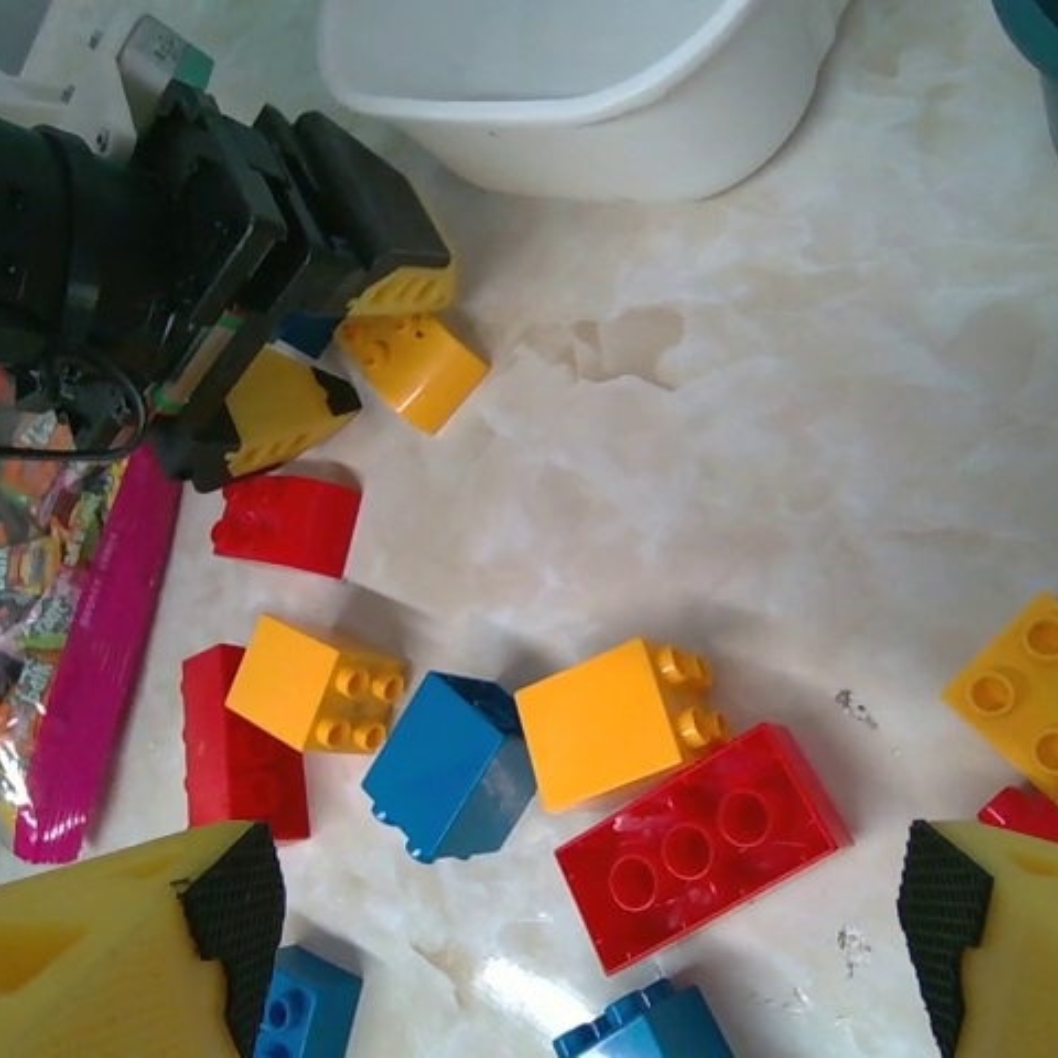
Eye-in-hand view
<question>In OpenGL-style texture coordinates with v = 0 at the bottom of the image, which has the smaller v, the red plastic brick at (748, 816) or the red lego at (287, 519)?</question>
<answer>the red plastic brick</answer>
<question>To put a marker next to the small blue plastic brick at (448, 781) on the side farthest from the red plastic brick at (748, 816), should it go on the right or left of the small blue plastic brick at (448, 781) in the photo?</question>
<answer>left</answer>
<question>To push the red lego at (287, 519) off the nearer of the photo's left and right edges, which side of it do I poke, left or right?</question>
<answer>right</answer>
<question>Is the red lego at (287, 519) neither right of the centre nor in the exact middle of the photo?</question>
<answer>yes</answer>
<question>In a horizontally mirrored copy of this shot, the red plastic brick at (748, 816) sits on which side of the blue lego at (311, 1001), right or left?</question>
<answer>left</answer>
